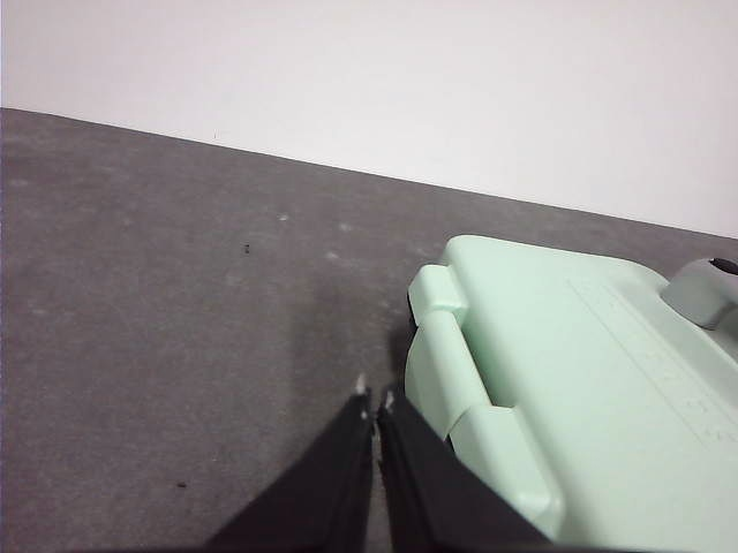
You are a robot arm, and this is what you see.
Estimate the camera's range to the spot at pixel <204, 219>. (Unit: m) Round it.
0.49
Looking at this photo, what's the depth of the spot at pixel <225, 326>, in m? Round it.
0.35
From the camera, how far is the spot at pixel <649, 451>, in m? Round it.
0.20
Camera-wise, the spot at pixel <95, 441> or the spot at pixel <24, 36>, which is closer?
spot at pixel <95, 441>
